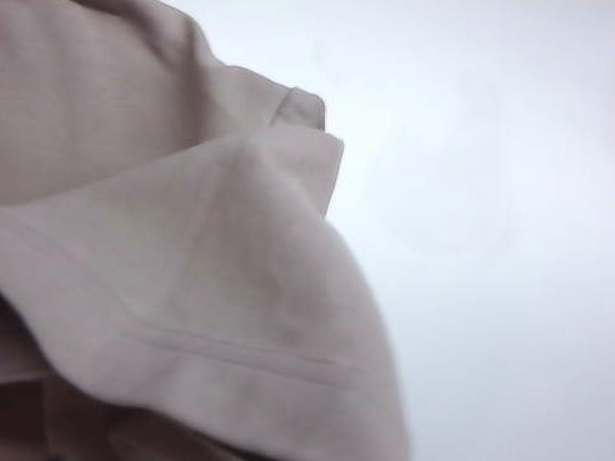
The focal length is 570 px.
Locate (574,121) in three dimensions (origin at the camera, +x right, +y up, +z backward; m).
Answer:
(0.151, 0.061, -0.330)

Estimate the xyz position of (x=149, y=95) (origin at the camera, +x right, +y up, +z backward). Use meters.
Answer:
(-0.067, 0.057, -0.241)

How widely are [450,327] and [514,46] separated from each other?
6.20 inches

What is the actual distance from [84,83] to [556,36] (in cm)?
25.5

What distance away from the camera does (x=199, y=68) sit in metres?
0.247

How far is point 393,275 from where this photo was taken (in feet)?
0.917

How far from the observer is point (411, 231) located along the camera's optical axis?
286 millimetres

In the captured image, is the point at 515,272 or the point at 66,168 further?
the point at 515,272

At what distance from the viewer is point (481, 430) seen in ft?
0.950

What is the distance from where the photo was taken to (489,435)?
0.954 ft

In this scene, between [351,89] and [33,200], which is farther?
[351,89]

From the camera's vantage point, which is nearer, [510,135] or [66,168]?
[66,168]

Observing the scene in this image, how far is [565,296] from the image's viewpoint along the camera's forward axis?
0.317m

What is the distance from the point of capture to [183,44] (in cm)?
24.6

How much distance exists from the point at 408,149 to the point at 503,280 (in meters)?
0.087

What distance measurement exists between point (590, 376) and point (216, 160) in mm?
240

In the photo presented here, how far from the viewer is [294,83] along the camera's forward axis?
27.1 centimetres

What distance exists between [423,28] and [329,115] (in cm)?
7.3

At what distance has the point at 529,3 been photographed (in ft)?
1.067

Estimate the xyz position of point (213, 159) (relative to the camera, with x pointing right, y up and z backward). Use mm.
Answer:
(-38, 29, -229)

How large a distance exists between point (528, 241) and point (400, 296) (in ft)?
0.275
